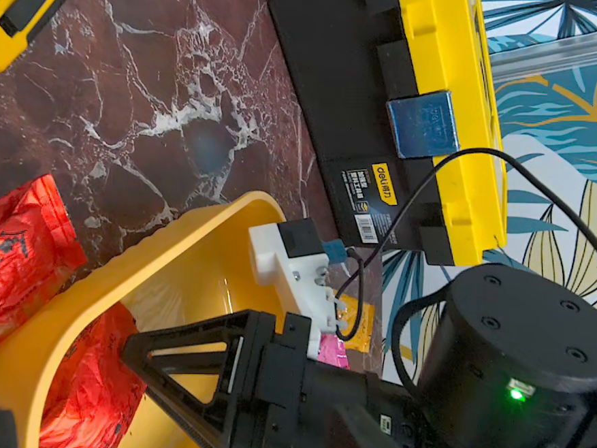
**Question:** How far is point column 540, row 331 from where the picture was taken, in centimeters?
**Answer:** Roughly 21.7 centimeters

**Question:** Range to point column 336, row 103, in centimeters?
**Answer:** Roughly 53.7 centimeters

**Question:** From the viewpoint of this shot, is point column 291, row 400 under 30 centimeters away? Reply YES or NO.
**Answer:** YES

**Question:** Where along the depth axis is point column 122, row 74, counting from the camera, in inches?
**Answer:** Roughly 11.5 inches

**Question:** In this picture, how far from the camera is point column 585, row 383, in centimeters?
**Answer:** Roughly 20.4 centimeters

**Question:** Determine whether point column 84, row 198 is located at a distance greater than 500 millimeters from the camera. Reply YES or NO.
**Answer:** NO

